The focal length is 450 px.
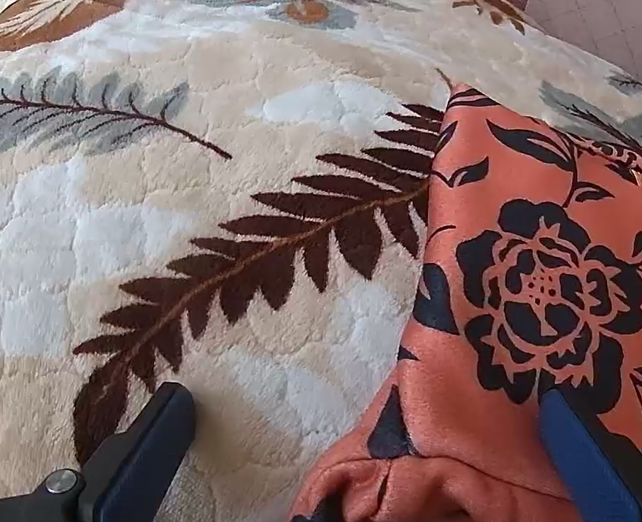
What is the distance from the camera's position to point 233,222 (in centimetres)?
15.5

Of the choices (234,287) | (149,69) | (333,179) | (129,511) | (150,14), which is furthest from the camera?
(150,14)

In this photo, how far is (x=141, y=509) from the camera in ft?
0.259

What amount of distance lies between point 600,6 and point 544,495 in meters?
0.417

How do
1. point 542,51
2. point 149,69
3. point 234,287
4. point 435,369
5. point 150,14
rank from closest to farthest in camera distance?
point 435,369
point 234,287
point 149,69
point 150,14
point 542,51

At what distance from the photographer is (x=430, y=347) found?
11.5cm

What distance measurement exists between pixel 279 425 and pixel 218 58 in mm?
178

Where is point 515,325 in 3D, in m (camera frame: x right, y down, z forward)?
(0.056, 0.019, 0.120)

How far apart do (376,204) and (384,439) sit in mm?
91

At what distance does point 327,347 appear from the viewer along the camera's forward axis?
0.435 ft

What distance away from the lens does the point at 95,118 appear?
0.180 metres

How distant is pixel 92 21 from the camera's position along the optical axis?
0.233m

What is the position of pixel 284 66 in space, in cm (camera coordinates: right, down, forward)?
(-1.9, -9.4, 20.4)

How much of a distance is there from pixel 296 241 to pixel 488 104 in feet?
0.352

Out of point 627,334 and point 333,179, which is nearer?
point 627,334

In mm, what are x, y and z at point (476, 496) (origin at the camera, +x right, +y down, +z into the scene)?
(36, 57, 93)

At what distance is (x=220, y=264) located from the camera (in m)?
0.144

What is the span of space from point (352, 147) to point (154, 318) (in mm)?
103

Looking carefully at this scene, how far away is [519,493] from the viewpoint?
0.307 ft

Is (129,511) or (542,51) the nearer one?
(129,511)

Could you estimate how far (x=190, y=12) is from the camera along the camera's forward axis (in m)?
0.245

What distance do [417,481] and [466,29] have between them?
29.8 cm

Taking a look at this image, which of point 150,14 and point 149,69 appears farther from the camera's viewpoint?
point 150,14
